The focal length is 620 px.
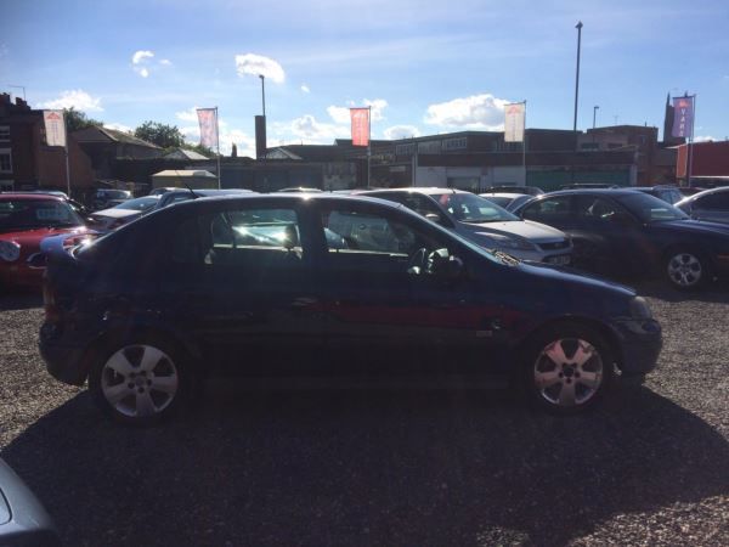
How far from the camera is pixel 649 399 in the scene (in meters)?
4.66

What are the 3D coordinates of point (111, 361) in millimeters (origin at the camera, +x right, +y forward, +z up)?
(-1655, 4078, -575)

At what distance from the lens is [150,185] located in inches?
1873

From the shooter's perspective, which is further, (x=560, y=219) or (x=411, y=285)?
(x=560, y=219)

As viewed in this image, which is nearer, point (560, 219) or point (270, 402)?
point (270, 402)

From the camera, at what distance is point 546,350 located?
4.21 meters

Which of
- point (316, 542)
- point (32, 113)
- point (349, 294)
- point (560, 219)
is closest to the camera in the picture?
point (316, 542)

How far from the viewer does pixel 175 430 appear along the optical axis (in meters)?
4.11

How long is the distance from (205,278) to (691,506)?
10.1ft

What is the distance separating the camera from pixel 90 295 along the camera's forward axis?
13.4ft

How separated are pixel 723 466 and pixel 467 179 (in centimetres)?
4199

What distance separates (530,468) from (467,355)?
2.84ft

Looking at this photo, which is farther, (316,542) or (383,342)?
(383,342)

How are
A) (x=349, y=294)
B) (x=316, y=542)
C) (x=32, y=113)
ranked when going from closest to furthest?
(x=316, y=542), (x=349, y=294), (x=32, y=113)

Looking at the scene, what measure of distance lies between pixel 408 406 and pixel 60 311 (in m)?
2.47

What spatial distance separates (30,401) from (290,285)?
2266 millimetres

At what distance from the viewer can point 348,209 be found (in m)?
4.42

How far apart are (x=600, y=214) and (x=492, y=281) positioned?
670cm

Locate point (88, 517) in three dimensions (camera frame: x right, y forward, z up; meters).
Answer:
(-1.37, 3.09, -1.21)

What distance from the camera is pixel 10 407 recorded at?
14.9 feet

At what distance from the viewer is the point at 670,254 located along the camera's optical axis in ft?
30.3

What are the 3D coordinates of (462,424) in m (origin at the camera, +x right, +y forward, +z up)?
(0.66, 4.19, -1.01)

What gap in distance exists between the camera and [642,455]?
12.2ft
